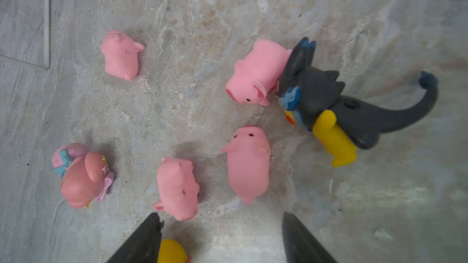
> The doll seen at (172, 260) — left of the gripper or not?
yes
> Is the black-and-yellow creature seen at (326, 103) on the left or right of the gripper as seen in the photo?
right
> With 5 centimetres more along my pointing direction, would I still be short of the black-and-yellow creature seen at (326, 103)?
no
> Up or down, and how much, to bring the fingers in line with the doll seen at (172, 260) in the wrist camera picture? Round it. Write numbers in words.
down six centimetres
> Determine if the end effector, advanced 3 centimetres along its pointing direction, would still be short of the doll seen at (172, 260).
no
> Relative to the claw's center line in the wrist camera, how far up or down is the black-and-yellow creature seen at (326, 103)? Round it. Write numbers in words.
up five centimetres
